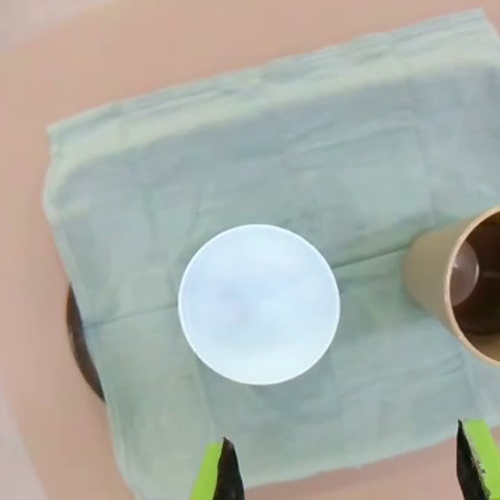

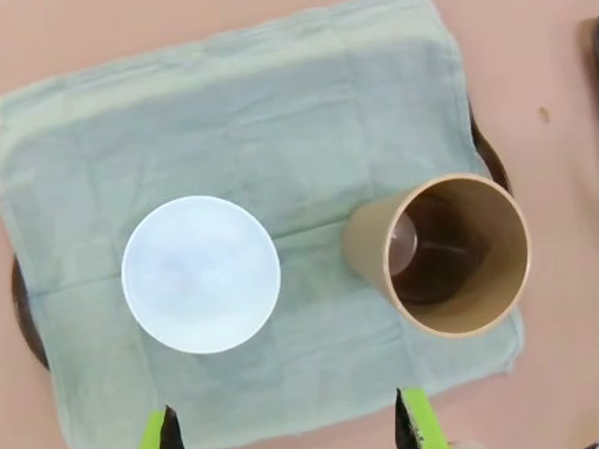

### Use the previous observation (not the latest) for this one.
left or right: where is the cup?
right

